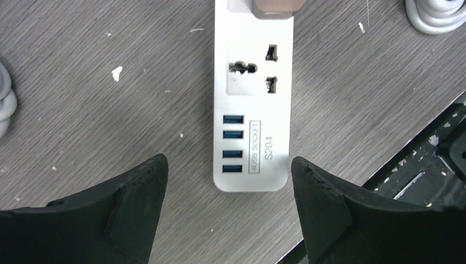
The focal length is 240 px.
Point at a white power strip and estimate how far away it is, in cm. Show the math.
Position in the image: (253, 39)
Edges: (252, 190), (254, 15)
Size in the image = √((254 − 252)² + (190 − 15)²) = 175 px
Actual size ≈ 10.8 cm
Depth = focal length × actual size ÷ size in the image = 240 × 10.8 ÷ 175 = 14.8 cm
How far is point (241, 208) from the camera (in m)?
0.184
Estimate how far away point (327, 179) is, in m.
0.103
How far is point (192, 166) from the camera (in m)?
0.178
